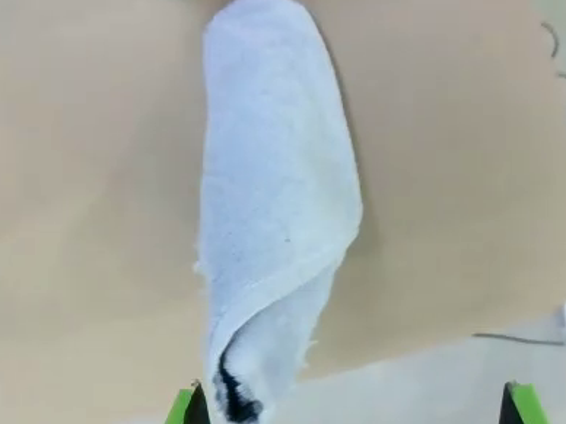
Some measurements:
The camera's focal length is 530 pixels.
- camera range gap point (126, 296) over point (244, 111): 136 millimetres.
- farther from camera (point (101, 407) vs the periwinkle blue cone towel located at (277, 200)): Point (101, 407).
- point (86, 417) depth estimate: 433 millimetres.
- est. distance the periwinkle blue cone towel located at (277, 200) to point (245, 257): 35 millimetres.
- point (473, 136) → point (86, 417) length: 399 millimetres.
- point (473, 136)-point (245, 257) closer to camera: Point (245, 257).
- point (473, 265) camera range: 353 millimetres.
